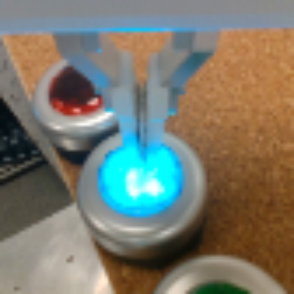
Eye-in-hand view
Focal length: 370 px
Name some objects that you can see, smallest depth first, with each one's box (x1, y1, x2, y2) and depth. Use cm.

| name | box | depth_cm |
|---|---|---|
| glowing blue button light | [98, 147, 182, 217] | 16.4 |
| red button light | [49, 66, 102, 116] | 22.1 |
| black keyboard | [0, 98, 46, 182] | 195.4 |

